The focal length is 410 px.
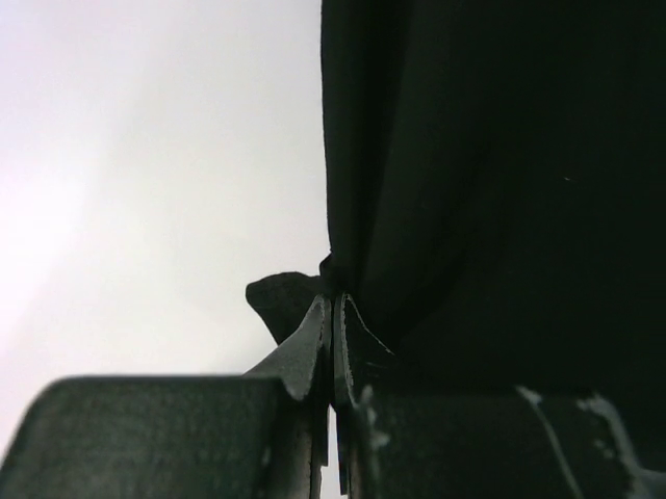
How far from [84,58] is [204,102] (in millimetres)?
101

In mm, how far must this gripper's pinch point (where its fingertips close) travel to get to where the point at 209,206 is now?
218

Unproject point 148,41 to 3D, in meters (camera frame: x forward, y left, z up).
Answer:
(0.314, 0.148, 0.163)

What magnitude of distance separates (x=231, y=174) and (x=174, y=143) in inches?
2.05

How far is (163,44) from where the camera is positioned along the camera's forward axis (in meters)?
0.313

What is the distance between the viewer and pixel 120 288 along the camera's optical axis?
34.9cm

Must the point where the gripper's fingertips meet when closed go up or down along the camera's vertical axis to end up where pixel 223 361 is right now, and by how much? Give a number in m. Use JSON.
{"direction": "down", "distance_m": 0.078}

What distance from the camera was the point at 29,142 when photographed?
332 mm

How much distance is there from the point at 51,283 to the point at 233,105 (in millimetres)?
223

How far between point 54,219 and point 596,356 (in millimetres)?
413

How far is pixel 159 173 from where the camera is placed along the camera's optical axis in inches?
13.01

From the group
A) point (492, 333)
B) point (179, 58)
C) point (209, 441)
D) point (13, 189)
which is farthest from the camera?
point (13, 189)

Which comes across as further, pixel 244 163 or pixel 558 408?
pixel 244 163

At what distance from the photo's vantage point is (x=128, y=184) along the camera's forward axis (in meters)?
0.334

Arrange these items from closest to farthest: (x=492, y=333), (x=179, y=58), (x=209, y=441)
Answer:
(x=209, y=441), (x=492, y=333), (x=179, y=58)

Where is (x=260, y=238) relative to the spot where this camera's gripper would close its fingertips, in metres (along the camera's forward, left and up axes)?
(0.185, 0.062, 0.029)

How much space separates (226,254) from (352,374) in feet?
0.916

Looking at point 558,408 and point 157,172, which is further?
point 157,172

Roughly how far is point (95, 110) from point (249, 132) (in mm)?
127

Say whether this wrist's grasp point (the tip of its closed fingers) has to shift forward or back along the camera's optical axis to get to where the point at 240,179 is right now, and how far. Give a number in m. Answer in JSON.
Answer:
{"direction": "forward", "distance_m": 0.178}

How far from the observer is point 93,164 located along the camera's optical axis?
33.3cm

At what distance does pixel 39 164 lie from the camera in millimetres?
335

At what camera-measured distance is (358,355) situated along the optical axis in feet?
0.289

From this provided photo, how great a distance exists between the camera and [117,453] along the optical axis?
0.099 feet

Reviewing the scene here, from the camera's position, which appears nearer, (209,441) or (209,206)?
(209,441)

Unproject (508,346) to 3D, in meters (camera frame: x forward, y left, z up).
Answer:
(0.233, -0.097, -0.055)

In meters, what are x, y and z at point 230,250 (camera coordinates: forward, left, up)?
(0.338, 0.090, 0.001)
